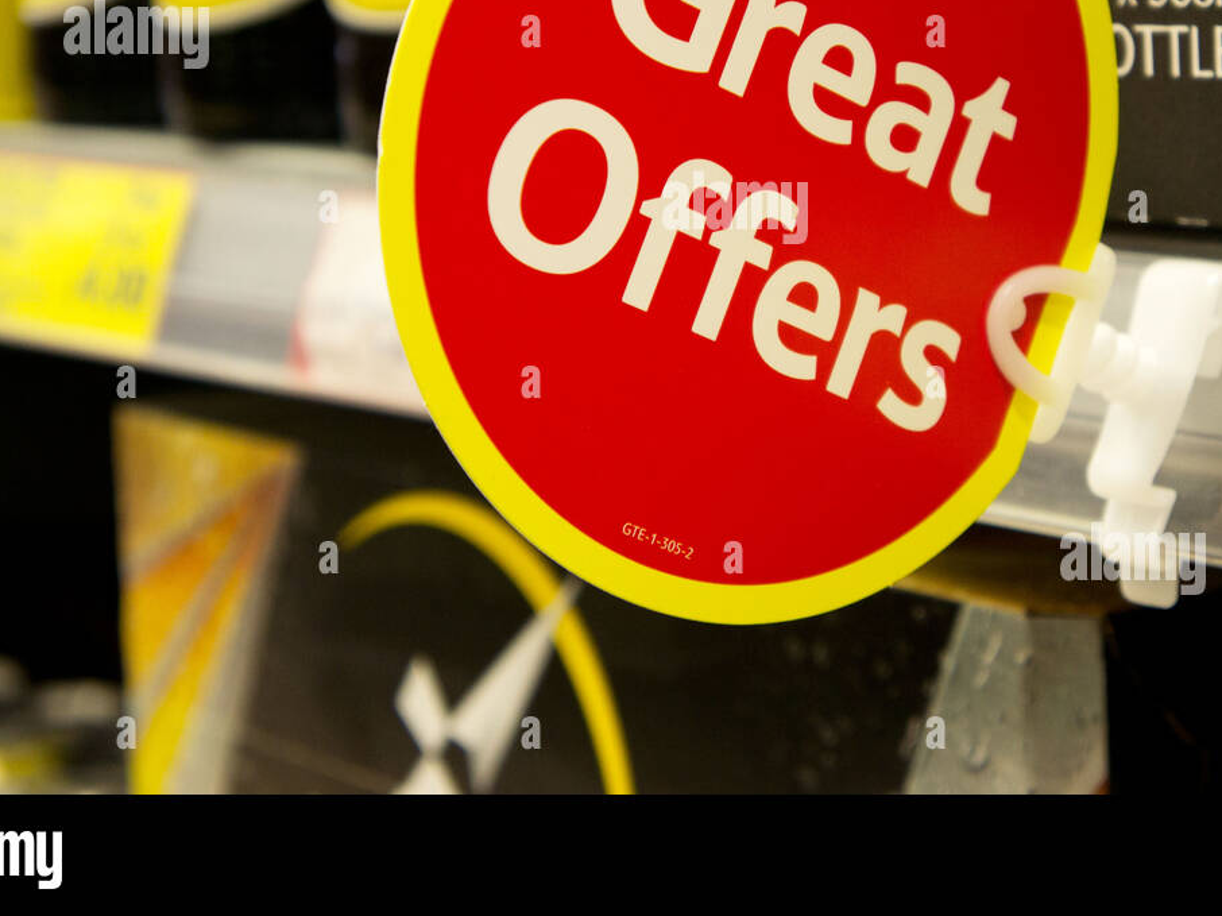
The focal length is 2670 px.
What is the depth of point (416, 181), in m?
0.38
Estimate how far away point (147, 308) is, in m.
0.60
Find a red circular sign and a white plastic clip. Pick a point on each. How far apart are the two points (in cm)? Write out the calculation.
Red circular sign: at (746, 165), depth ≈ 38.8 cm
White plastic clip: at (1126, 385), depth ≈ 42.7 cm
Gap in the image plane ≈ 7.0 cm
Depth gap = 42.7 - 38.8 = 3.9 cm
Straight-line distance = sqrt(gap in the image plane^2 + depth gap^2) = sqrt(7.0^2 + 3.9^2) = 8.0 cm
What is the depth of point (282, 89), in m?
0.66
